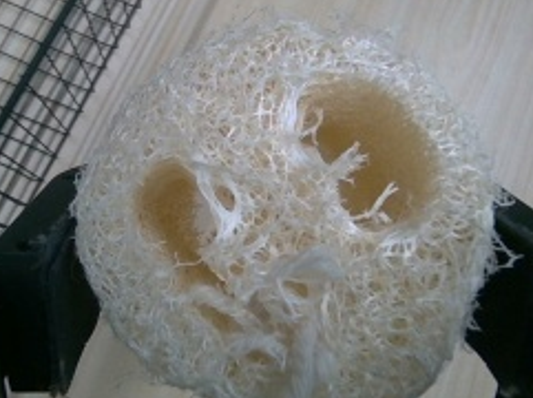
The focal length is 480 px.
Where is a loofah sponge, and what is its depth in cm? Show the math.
Location: (284, 204)
Endpoints: (196, 389), (390, 49)
Size in the image = √((390 - 196)² + (389 - 49)²) = 391 px
True size ≈ 5.7 cm
Depth = focal length × true size / size in the image = 480 × 5.7 / 391 = 7.0 cm
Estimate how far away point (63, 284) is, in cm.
7.4
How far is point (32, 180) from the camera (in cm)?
23.6
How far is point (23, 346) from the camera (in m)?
0.071
